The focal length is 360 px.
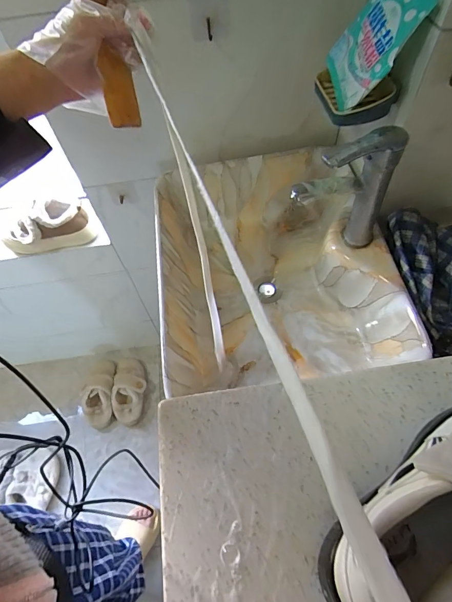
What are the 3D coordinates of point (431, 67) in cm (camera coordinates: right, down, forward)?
(25.8, -29.3, 45.0)

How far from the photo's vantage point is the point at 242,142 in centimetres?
70.2

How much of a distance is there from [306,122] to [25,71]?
1.641ft

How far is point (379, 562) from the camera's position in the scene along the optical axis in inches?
5.26

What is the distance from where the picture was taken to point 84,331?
49.81 inches

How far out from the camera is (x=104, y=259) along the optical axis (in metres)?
0.964

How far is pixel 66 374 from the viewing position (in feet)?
4.357

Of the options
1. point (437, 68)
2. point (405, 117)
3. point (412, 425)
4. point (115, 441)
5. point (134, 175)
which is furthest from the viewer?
point (115, 441)

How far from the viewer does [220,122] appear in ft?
2.215

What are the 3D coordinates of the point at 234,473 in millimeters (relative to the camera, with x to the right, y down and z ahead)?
(8, 164, 342)

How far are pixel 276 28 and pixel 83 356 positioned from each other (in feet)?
4.070

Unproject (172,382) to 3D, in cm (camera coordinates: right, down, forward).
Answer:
(-7.4, 11.3, 49.8)

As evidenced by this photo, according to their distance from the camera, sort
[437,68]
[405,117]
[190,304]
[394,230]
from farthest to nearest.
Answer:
[190,304] → [394,230] → [405,117] → [437,68]

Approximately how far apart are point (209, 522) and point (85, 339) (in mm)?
1093

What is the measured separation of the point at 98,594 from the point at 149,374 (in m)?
0.796

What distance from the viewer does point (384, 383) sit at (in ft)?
1.228

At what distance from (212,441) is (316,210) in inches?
21.53

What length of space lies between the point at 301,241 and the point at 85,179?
46.2 cm

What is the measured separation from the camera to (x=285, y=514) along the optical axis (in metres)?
0.322

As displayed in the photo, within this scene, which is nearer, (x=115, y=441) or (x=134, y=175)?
(x=134, y=175)

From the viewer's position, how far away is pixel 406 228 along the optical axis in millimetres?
562

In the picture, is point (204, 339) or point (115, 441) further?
point (115, 441)

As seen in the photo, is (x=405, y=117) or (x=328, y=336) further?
(x=328, y=336)
